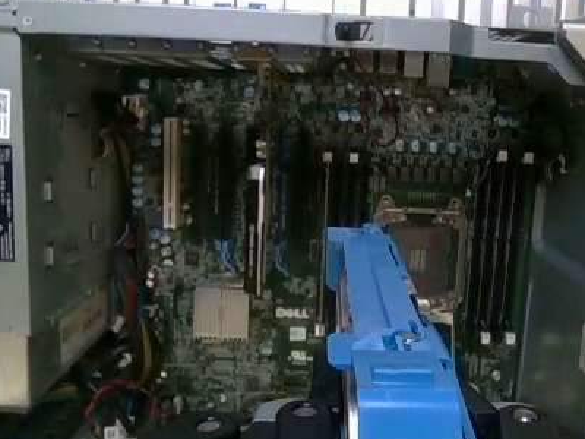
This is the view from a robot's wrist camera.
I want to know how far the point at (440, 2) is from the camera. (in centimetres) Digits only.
45.1
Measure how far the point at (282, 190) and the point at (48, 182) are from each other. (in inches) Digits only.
7.0
